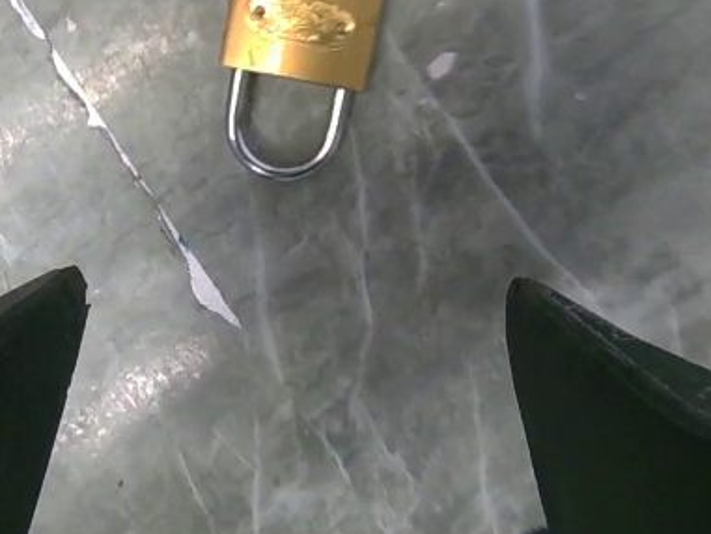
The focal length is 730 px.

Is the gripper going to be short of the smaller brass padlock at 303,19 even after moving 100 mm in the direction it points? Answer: nope
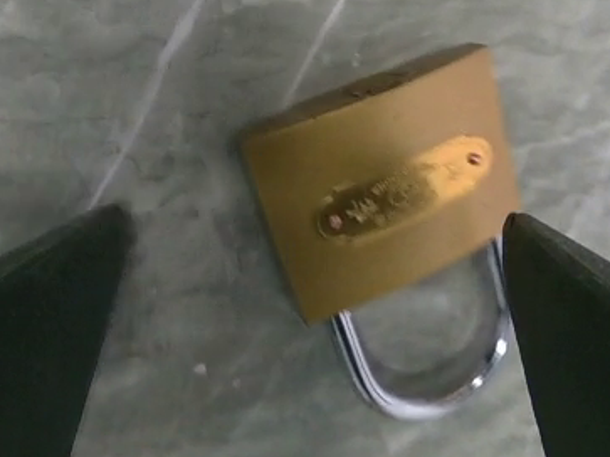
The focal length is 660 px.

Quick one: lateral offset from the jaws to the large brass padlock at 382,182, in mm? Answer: In the left-right direction, the large brass padlock at 382,182 is displaced from the claw by 17 mm to the right.
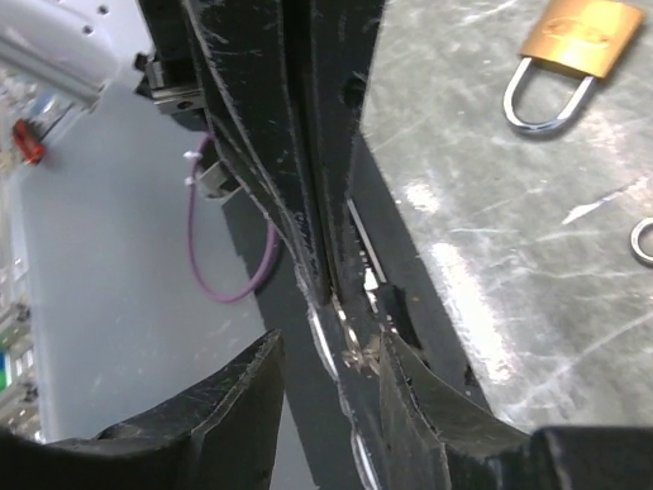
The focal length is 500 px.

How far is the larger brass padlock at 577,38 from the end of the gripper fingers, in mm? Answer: The larger brass padlock at 577,38 lies roughly 318 mm from the fingertips.
